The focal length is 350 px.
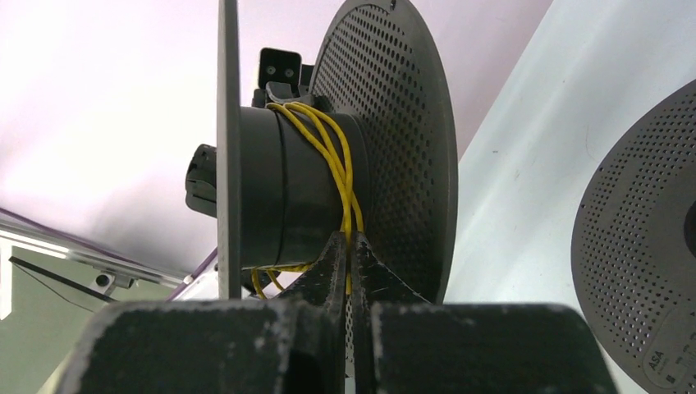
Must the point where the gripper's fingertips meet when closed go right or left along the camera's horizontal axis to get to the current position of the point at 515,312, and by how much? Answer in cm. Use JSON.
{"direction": "right", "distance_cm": 1.7}

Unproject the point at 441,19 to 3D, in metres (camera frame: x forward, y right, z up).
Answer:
(0.591, 0.153, 0.302)

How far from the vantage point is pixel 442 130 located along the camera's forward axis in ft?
0.360

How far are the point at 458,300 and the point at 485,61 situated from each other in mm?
417

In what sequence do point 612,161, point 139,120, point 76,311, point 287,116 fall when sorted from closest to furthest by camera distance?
1. point 287,116
2. point 612,161
3. point 139,120
4. point 76,311

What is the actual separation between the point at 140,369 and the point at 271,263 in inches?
5.32

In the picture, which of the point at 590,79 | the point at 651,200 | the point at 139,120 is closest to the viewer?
the point at 651,200

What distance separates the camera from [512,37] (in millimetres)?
607

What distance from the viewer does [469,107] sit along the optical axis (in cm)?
65.9

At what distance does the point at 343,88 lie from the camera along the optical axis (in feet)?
0.621

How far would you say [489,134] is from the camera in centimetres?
56.9

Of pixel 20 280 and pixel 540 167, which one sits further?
pixel 20 280

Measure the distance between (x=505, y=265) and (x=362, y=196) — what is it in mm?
334

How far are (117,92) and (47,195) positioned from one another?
286mm

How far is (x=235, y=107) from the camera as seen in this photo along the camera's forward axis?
0.096 m

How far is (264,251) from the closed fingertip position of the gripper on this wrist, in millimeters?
39

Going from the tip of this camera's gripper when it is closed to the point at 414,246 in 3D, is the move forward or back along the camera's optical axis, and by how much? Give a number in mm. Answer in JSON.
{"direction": "back", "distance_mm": 23}

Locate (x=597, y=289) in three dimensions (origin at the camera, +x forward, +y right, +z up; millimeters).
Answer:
(232, 164, -60)

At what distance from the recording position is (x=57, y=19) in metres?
0.567

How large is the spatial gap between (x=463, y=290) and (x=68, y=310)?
3.049 feet

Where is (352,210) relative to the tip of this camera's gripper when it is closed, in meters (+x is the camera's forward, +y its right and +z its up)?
(0.008, 0.001, 0.012)

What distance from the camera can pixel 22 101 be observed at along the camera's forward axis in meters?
0.624

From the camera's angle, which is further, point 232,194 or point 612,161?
point 612,161

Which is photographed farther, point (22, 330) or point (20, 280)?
point (22, 330)

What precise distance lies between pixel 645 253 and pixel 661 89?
0.192m

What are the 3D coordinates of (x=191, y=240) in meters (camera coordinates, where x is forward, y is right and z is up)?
(0.771, -0.349, -0.093)

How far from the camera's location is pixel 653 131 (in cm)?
23.2
